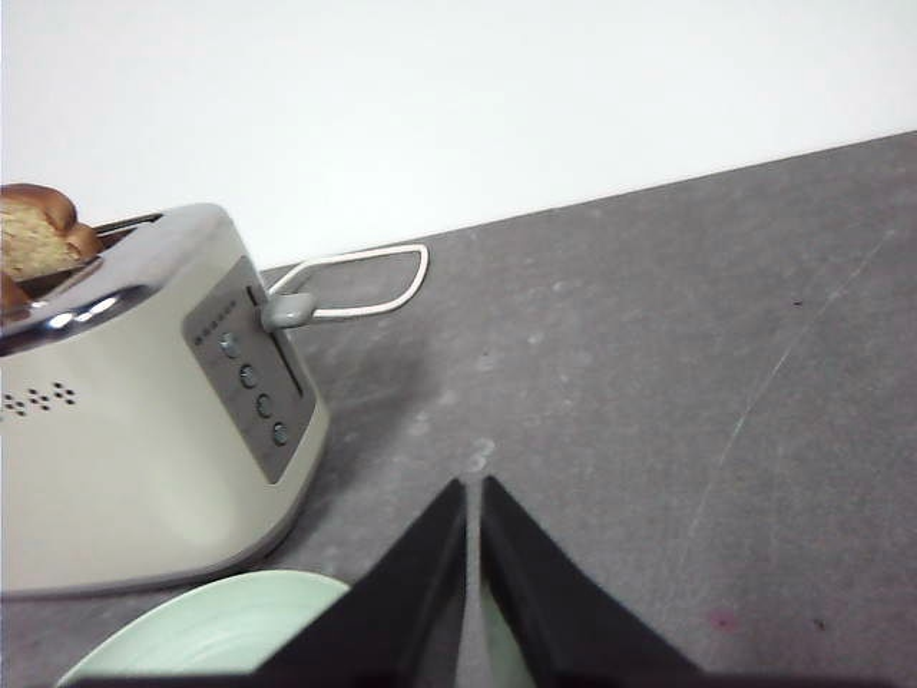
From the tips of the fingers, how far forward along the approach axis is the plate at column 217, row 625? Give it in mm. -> ~157 millimetres
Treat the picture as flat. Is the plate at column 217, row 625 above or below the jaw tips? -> below
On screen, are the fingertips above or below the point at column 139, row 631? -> above
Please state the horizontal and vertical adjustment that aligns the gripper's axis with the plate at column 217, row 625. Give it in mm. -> 132 millimetres to the left, 187 millimetres down
